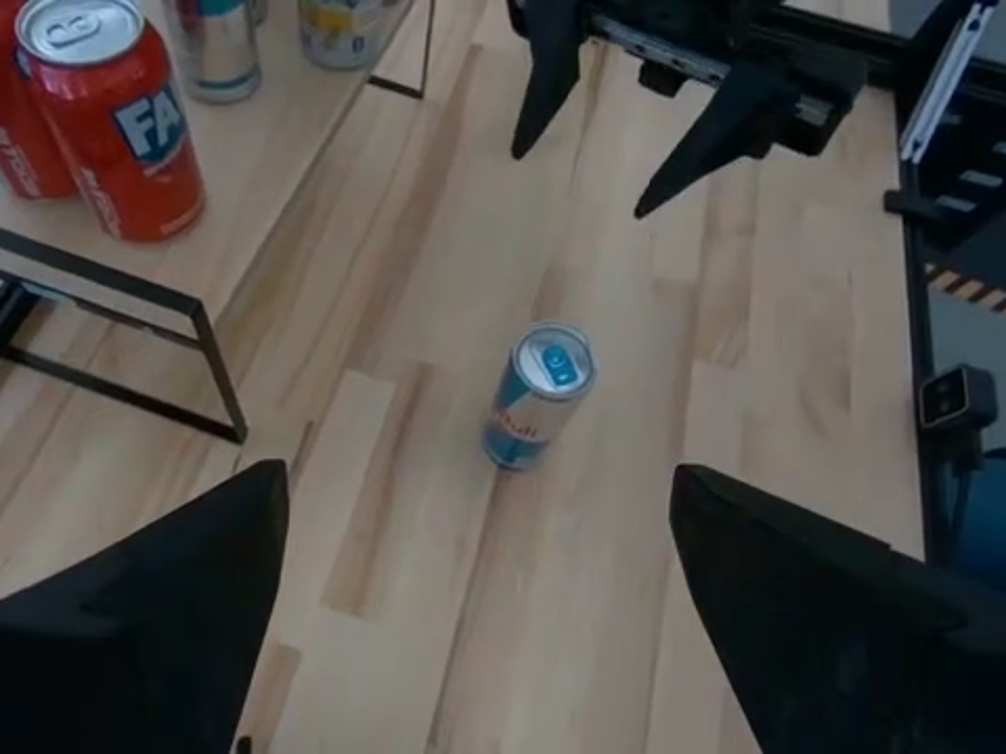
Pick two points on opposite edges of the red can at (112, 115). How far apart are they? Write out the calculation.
Actual size ≈ 5.8 cm
Edges: (55, 132), (177, 96)
Apparent size = sqrt((177 - 55)^2 + (132 - 96)^2) = 127 px
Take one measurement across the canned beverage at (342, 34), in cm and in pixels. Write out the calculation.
Actual size ≈ 5.6 cm
Edges: (300, 34), (382, 34)
Apparent size = 382 - 300 = 82 px
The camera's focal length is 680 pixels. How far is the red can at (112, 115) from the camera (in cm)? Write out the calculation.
Distance = focal length * actual size / apparent size = 680 * 5.8 / 127 = 31.1 cm
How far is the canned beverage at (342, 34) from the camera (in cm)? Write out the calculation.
Distance = focal length * actual size / apparent size = 680 * 5.6 / 82 = 46.4 cm
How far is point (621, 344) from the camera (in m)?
0.576
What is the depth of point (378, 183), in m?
0.627
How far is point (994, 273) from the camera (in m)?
1.680
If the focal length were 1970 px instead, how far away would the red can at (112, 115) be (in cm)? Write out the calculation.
Distance = focal length * actual size / apparent size = 1970 * 5.8 / 127 = 90.0 cm
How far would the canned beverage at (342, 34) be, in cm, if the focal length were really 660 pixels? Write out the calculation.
Distance = focal length * actual size / apparent size = 660 * 5.6 / 82 = 45.1 cm
